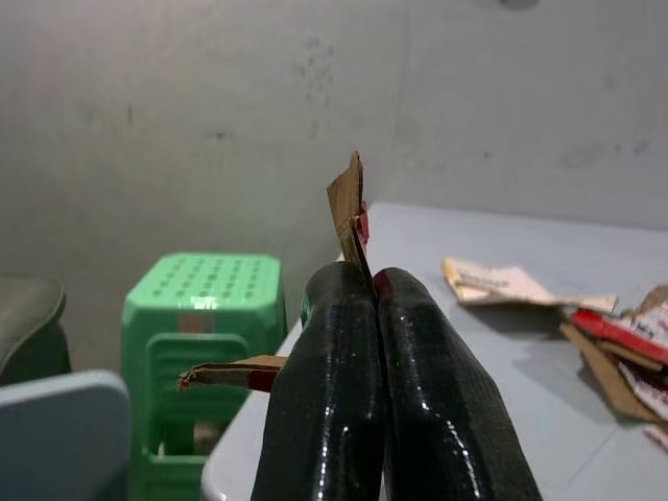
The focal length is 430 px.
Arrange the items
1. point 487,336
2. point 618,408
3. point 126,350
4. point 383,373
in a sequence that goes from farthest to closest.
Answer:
point 126,350 → point 487,336 → point 618,408 → point 383,373

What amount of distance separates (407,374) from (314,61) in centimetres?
89.3

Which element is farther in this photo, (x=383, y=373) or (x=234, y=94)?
(x=234, y=94)

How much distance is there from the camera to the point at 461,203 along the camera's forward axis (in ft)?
2.927

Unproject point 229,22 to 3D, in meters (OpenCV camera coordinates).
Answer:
(-0.225, -0.465, 0.851)

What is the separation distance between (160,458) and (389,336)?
822 millimetres

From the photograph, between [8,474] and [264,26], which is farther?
[264,26]

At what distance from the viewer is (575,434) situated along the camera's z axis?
241 millimetres

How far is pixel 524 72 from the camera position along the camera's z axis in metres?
0.837

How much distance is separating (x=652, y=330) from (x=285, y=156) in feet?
2.405

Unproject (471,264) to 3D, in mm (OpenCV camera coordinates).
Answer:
(150, 17, 474)

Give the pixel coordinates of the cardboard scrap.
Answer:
(348, 209)

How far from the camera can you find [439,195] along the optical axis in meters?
0.894

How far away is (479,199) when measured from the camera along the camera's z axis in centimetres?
88.7

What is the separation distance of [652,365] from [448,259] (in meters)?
0.216

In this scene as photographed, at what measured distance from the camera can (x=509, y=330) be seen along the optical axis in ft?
1.171

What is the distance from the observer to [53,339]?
29.11 inches

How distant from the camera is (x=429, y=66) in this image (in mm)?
842
